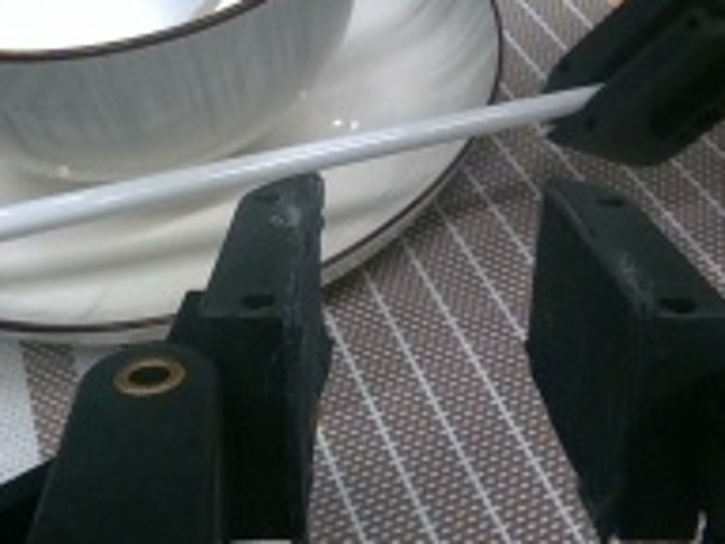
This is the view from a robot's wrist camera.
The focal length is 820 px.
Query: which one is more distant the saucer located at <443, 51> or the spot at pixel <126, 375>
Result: the saucer located at <443, 51>
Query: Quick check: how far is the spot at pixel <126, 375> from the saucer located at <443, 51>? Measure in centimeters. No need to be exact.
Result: about 18 centimeters
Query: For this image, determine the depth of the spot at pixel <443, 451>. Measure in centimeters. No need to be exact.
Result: about 17 centimeters
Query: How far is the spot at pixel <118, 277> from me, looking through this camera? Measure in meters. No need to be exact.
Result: about 0.19 meters
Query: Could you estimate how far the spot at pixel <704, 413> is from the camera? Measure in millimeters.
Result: about 77 millimeters
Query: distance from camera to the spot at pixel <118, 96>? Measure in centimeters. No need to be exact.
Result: about 15 centimeters
